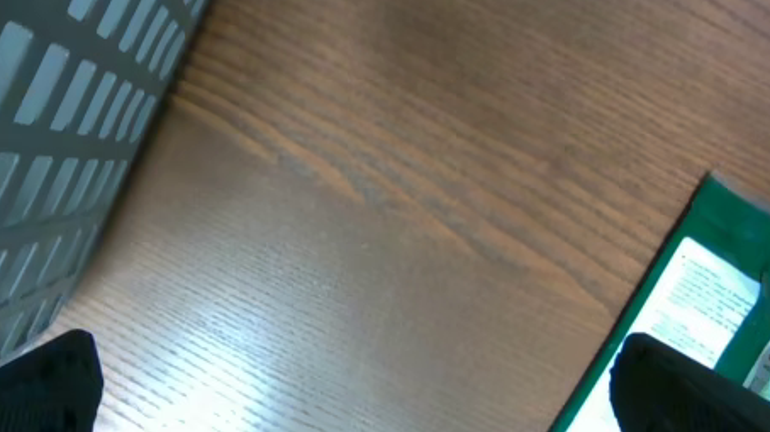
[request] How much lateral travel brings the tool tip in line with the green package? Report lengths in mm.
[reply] 240 millimetres to the right.
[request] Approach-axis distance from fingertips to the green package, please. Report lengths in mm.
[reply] ~186 millimetres.
